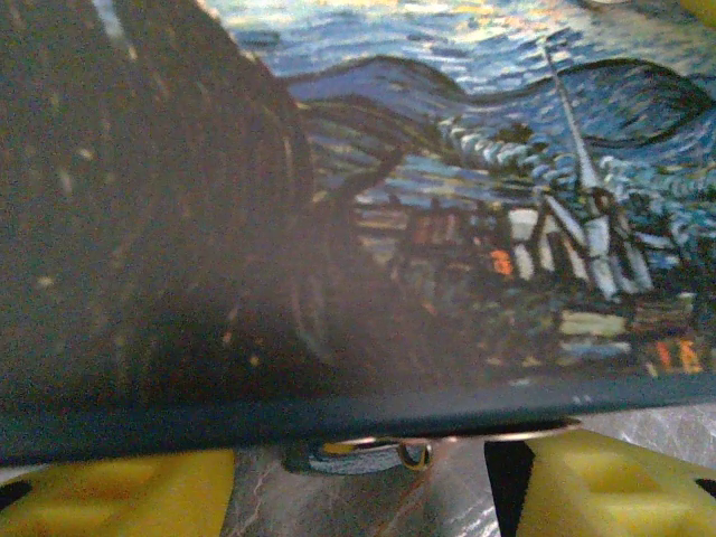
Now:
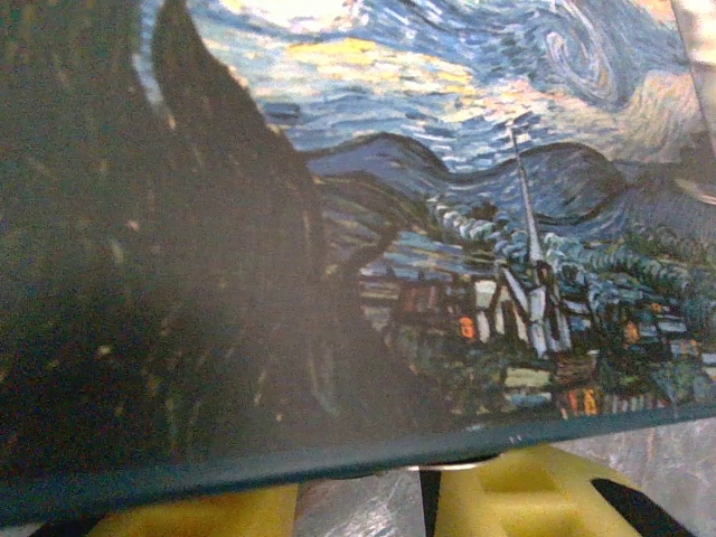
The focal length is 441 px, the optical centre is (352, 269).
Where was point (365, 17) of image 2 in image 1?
out of view
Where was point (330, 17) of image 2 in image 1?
out of view
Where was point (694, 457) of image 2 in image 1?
out of view
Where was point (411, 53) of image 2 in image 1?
out of view
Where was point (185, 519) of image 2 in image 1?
on the gripper
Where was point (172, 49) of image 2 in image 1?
out of view
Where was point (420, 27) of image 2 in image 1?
out of view
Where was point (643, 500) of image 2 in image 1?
on the gripper
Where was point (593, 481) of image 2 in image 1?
on the gripper
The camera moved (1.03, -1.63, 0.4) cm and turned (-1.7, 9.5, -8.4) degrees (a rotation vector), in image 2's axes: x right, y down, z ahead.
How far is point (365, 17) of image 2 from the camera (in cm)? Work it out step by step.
In image 1: out of view, so can't triangulate
Estimated depth ≈ 7.4 cm
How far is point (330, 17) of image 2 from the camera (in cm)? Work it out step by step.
In image 1: out of view, so can't triangulate
Estimated depth ≈ 7.1 cm
